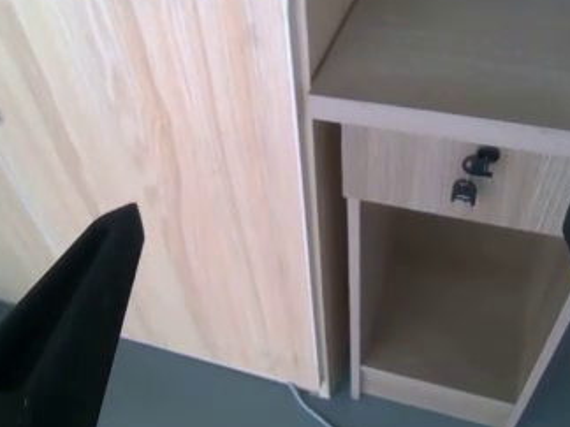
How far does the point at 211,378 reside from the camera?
1.047 m

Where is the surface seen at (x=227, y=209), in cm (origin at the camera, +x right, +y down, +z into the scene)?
(-6.5, -0.2, 68.0)

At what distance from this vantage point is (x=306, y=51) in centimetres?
52.1

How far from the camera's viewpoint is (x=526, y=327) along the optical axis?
917 mm

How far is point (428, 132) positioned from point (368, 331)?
1.592 ft

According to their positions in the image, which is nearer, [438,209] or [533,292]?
[438,209]

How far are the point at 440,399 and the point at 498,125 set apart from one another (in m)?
0.591

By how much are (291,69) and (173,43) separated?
113mm

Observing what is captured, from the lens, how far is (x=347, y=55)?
56.7 centimetres

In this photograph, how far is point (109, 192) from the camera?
72.5cm

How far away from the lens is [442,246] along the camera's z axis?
105.7cm

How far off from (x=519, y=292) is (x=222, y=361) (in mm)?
527

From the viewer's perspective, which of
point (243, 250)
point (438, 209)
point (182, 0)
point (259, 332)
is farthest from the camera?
point (259, 332)

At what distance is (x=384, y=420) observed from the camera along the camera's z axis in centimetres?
97.8

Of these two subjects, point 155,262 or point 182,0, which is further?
point 155,262

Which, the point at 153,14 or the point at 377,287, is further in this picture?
the point at 377,287

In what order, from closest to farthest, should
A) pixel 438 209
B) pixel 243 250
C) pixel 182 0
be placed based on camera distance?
pixel 182 0, pixel 438 209, pixel 243 250

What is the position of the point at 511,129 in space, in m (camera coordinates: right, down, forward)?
(0.194, -0.071, 0.489)

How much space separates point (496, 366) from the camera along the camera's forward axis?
35.62 inches

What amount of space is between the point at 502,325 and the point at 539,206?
45.8cm

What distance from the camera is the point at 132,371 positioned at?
3.496 feet

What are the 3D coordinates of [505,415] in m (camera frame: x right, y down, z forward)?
(0.357, 0.327, 0.896)

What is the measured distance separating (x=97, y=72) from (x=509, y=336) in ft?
2.440
